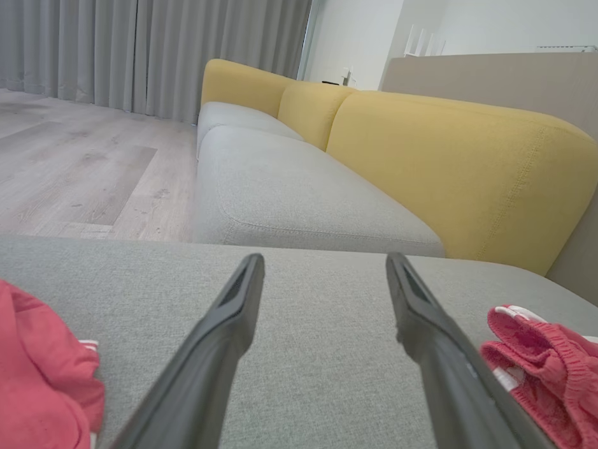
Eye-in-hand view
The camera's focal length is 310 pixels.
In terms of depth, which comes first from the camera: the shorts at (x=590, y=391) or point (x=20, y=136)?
the shorts at (x=590, y=391)
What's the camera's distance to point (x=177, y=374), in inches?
2.5 in
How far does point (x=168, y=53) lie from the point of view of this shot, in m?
3.017 m
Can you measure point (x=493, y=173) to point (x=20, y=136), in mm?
2209 mm
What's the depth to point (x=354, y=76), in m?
2.109 m
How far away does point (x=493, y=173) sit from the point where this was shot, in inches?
27.2 in
